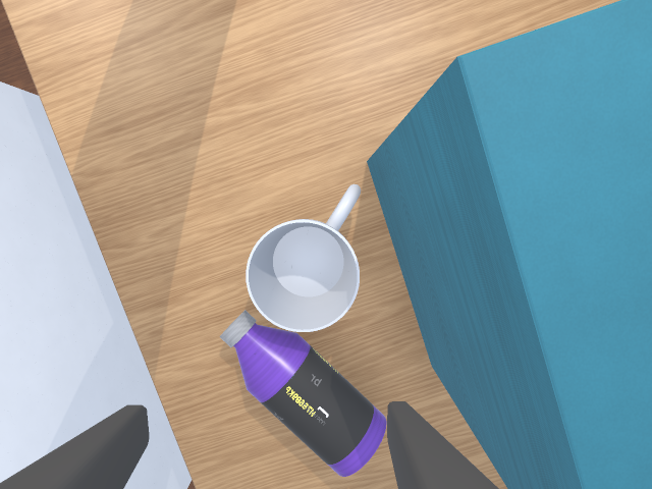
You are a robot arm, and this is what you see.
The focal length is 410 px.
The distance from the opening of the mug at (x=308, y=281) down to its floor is 7 centimetres.
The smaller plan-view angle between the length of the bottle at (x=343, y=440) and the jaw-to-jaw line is 45 degrees.
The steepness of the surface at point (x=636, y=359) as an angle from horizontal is 0 degrees.
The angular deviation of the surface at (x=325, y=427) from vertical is 87 degrees.
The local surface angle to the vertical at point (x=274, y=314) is 2 degrees.
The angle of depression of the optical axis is 84 degrees.
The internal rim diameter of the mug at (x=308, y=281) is 8 centimetres.
